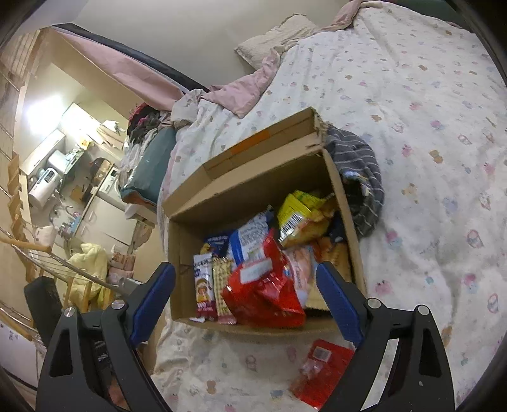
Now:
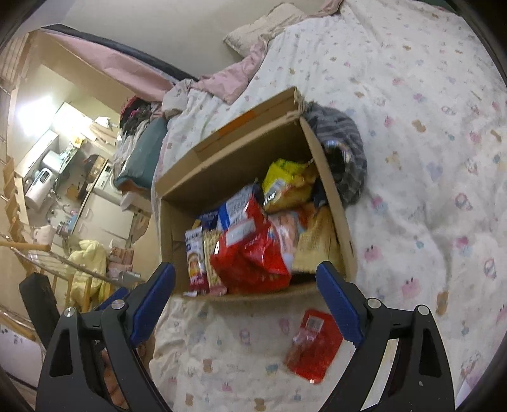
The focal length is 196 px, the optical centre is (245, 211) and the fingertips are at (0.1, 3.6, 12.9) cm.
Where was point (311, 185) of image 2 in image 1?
[329, 220]
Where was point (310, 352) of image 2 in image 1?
[316, 380]
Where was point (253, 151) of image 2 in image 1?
[269, 178]
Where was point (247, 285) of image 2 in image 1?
[258, 319]
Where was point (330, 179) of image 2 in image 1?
[347, 212]
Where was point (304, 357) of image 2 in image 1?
[309, 385]
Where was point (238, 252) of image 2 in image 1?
[253, 290]
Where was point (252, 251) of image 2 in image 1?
[267, 289]
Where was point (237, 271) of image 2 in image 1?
[250, 306]
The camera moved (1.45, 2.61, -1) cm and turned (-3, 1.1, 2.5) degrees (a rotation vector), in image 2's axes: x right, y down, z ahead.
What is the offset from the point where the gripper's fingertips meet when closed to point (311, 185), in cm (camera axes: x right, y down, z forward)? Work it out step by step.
In image 1: (329, 220)
Lens distortion: too large to triangulate
Depth ≈ 23.2 cm
Right of the camera ≈ 8.2 cm
Down from the camera ≈ -3.2 cm
From the fingertips = (right, down, depth) - fingertips = (8.2, -3.2, 23.2) - (0.1, 3.6, 12.9) = (8.1, -6.8, 10.3) cm
Between the fingers? no
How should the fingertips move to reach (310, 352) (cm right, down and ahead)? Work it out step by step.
In image 1: (316, 380)
Lens distortion: too large to triangulate
Depth ≈ 19.0 cm
Right of the camera ≈ 8.2 cm
Down from the camera ≈ 17.9 cm
From the fingertips = (right, down, depth) - fingertips = (8.2, 17.9, 19.0) - (0.1, 3.6, 12.9) = (8.1, 14.3, 6.1) cm
Between the fingers? no
